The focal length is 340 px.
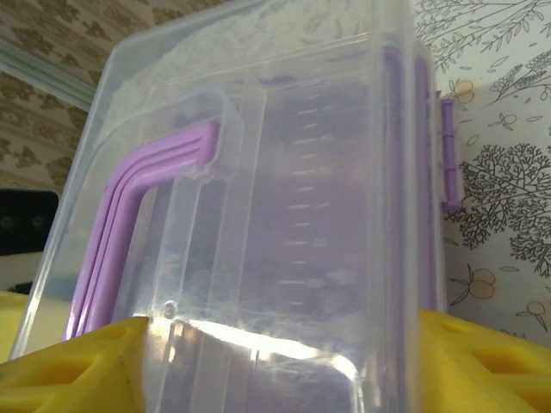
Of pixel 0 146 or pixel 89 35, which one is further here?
pixel 0 146

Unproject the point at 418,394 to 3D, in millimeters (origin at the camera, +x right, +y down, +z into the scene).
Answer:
(35, 47, 82)

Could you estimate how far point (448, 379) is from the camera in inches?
2.77

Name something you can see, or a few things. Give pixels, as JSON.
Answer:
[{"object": "box", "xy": [284, 216]}, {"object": "purple handle", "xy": [113, 249]}]

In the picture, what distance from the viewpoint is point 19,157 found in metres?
0.689

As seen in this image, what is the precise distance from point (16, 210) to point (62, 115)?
67.2 centimetres

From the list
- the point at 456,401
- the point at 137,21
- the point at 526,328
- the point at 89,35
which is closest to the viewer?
the point at 456,401

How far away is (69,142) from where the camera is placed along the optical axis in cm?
76.2

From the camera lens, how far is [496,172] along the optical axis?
0.172 metres

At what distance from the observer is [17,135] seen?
27.15 inches

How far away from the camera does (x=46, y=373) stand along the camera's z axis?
0.069 metres

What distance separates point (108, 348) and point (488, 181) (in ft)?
0.603

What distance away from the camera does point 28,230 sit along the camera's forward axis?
0.209 meters

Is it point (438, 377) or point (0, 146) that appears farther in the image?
point (0, 146)

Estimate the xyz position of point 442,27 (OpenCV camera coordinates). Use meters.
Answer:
(0.108, -0.117, 0.219)

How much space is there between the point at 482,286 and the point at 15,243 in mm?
263

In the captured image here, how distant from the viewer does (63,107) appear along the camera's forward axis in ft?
2.485

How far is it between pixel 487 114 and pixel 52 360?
0.709 ft
